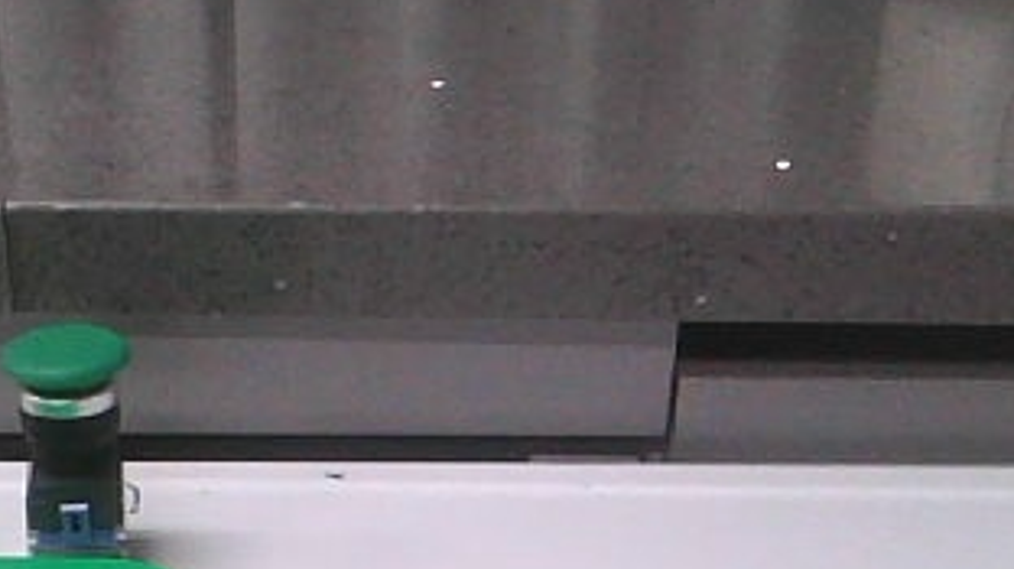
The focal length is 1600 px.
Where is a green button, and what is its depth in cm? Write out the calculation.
Pixel: (63, 359)
Endpoints: (1, 359), (128, 359)
Apparent span = 128 - 1 = 127 px
Actual span: about 3.6 cm
Distance = focal length * actual span / apparent span = 1600 * 3.6 / 127 = 45.4 cm
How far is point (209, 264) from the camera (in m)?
0.530
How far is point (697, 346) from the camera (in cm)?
55.4
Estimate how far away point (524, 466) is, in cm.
56.2
